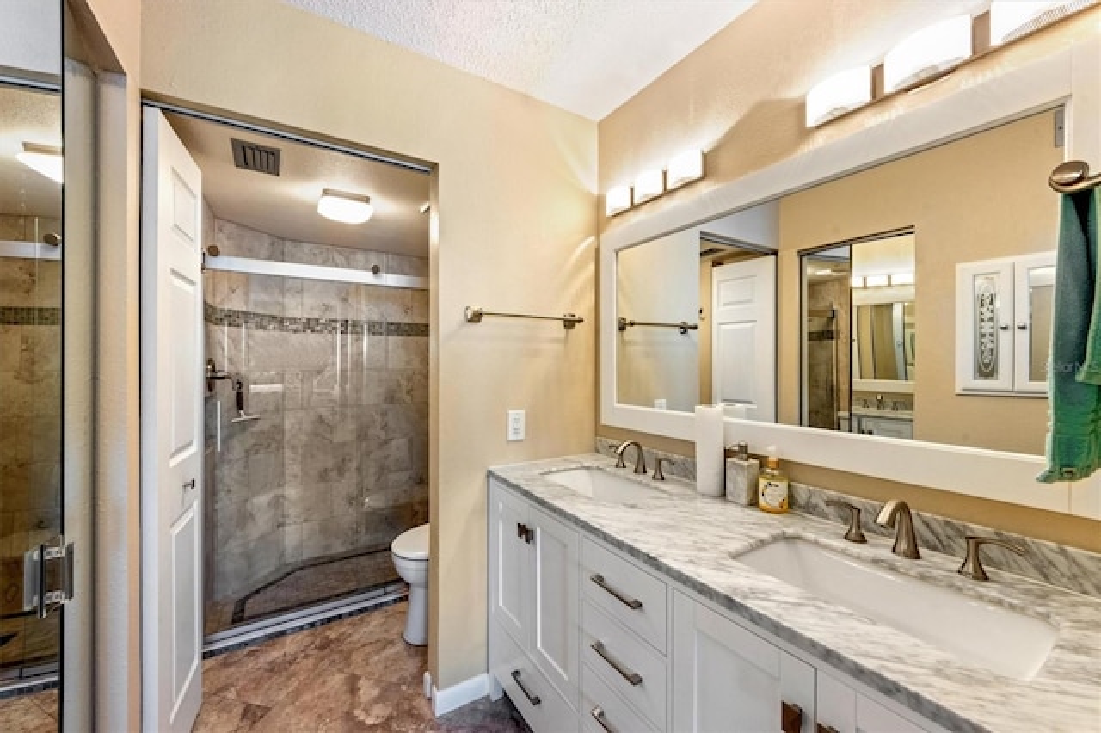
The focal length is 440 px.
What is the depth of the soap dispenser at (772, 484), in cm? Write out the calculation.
Endpoints: (772, 447), (772, 512)
Actual size ≈ 19.1 cm
Size in the image = 512 − 447 = 65 px
Depth = focal length × actual size ÷ size in the image = 440 × 19.1 ÷ 65 = 129.3 cm
